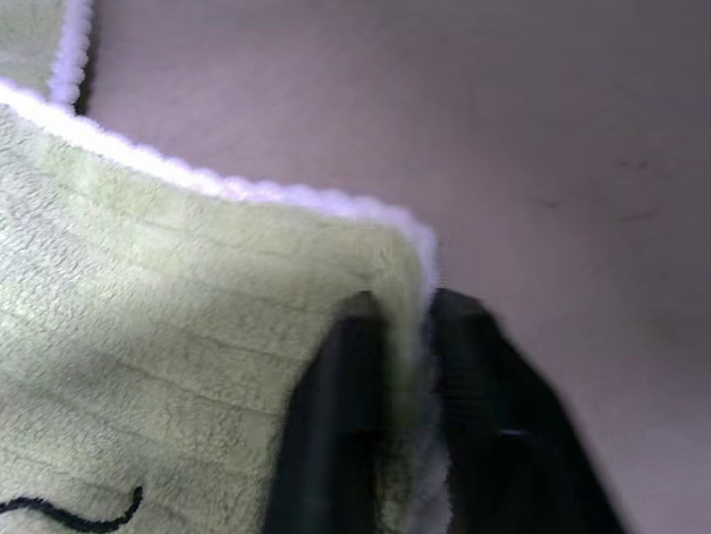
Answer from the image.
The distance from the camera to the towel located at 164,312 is ten centimetres.
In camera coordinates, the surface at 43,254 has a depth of ten centimetres.
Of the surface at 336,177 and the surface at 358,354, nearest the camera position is the surface at 358,354.
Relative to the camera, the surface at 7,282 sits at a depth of ten centimetres.
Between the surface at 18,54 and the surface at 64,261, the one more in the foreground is the surface at 64,261.
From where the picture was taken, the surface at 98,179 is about eleven centimetres away.
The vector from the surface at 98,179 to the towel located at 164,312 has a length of four centimetres.
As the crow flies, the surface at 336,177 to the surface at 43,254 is seven centimetres.
